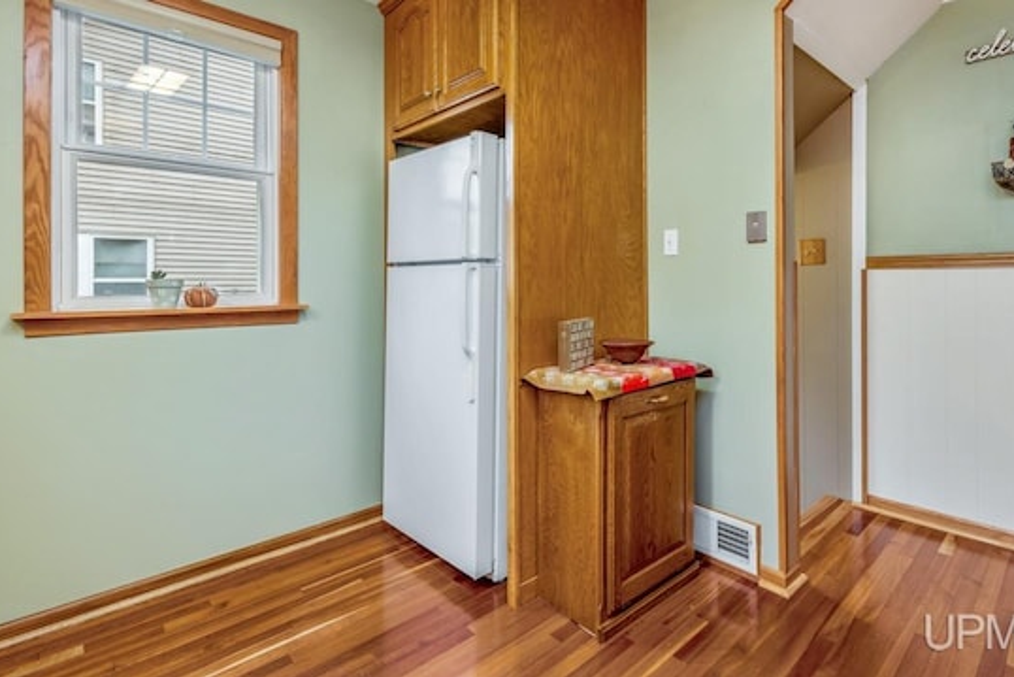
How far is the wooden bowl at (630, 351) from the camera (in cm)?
206.6
